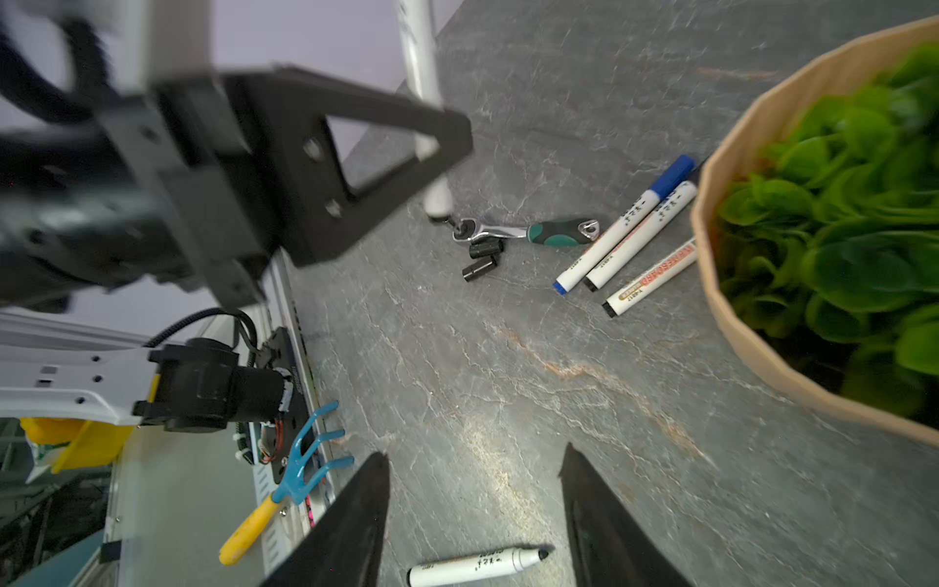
fingertip distance (the tan pot at column 846, row 68): 0.199 metres.
fingers-to-white pen at column 673, row 204 vertical offset, tool frame: Up by 0.025 metres.
the white pen at column 673, row 204 left/right from fingers: Right by 0.151 metres.
lens-to-white pen at column 673, row 204 distance: 0.248 metres.
